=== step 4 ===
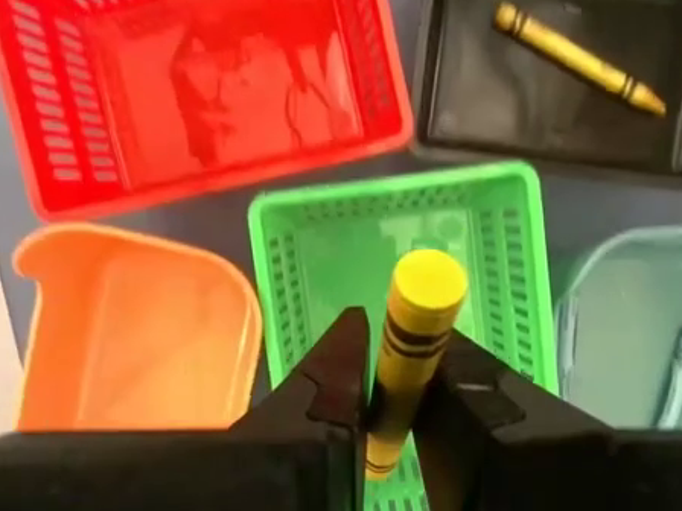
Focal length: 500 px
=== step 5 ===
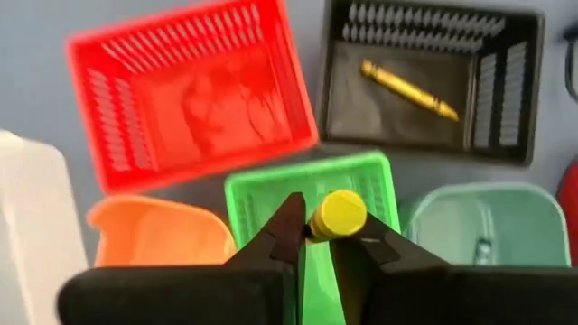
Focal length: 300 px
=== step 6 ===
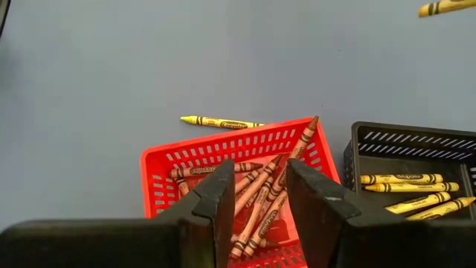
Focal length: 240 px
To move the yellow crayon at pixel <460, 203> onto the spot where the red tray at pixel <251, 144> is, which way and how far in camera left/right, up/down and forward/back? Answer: left by 7.9 inches, up by 2.2 inches, back by 0.3 inches
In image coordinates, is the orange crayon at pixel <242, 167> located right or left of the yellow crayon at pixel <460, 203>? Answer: left
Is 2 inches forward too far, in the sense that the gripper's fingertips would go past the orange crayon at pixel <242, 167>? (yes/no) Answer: no
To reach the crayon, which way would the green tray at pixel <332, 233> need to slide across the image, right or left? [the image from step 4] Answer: right
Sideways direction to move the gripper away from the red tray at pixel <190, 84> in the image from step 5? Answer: right
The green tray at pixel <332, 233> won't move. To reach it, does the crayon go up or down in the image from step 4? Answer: down
